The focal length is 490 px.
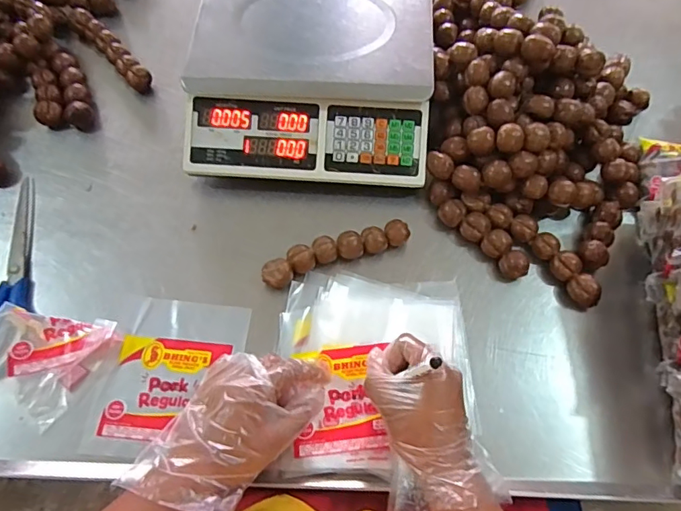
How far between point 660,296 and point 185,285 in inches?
22.99

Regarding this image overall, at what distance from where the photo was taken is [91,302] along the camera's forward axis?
606 mm

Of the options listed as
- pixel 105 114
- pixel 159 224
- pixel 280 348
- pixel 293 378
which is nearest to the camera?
pixel 293 378

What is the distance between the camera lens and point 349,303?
1.910 feet

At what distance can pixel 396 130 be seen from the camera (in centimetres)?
63.1

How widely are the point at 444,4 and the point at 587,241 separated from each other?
420mm

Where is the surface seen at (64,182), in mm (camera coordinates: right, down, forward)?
(-379, -101, 679)

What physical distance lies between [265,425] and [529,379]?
305mm

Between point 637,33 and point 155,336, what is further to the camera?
point 637,33

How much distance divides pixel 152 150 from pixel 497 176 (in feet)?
1.591

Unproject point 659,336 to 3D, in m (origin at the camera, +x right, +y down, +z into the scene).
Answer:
(0.381, 0.096, 0.575)

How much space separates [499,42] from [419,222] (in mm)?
260

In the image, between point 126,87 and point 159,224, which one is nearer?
point 159,224

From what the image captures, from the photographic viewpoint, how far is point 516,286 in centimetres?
61.5

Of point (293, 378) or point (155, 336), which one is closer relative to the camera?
point (293, 378)

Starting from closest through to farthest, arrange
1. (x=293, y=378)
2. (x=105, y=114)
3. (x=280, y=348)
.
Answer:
(x=293, y=378), (x=280, y=348), (x=105, y=114)

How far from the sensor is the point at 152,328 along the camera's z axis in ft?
1.948

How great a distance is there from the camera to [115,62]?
737mm

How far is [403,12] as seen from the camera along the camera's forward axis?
661mm

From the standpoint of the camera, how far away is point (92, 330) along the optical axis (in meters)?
0.587

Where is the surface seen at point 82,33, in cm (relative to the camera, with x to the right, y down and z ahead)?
(-41.6, -35.8, 78.2)

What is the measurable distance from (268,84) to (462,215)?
303mm

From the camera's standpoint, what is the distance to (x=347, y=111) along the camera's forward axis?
2.070 ft
